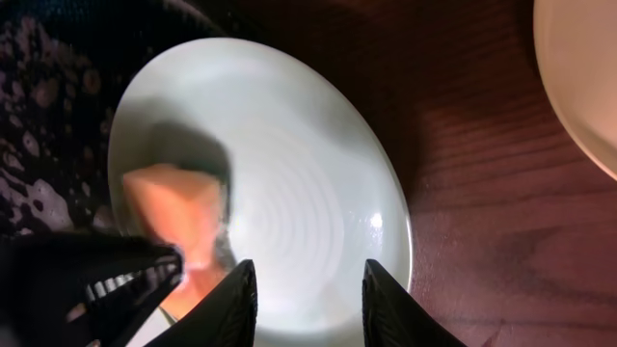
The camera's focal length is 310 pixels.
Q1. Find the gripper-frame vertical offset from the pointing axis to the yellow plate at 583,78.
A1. The gripper should go 2.1 inches up.

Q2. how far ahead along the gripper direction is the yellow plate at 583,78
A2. Still 2.5 inches.

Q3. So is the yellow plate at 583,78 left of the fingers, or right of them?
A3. Right!

